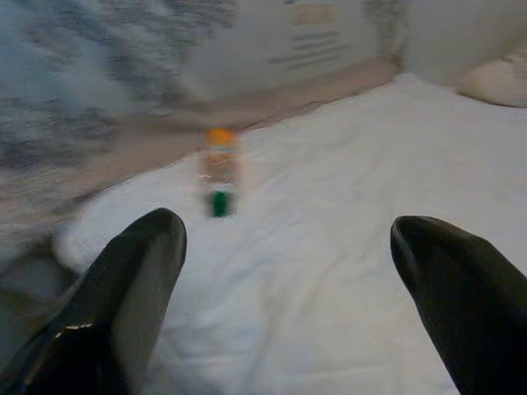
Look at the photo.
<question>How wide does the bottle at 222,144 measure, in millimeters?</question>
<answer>45 mm.</answer>
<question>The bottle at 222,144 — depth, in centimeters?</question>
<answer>51.4 cm.</answer>
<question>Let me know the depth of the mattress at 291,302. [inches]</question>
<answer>13.1 in.</answer>
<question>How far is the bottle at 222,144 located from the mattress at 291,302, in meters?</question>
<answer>0.275 m.</answer>
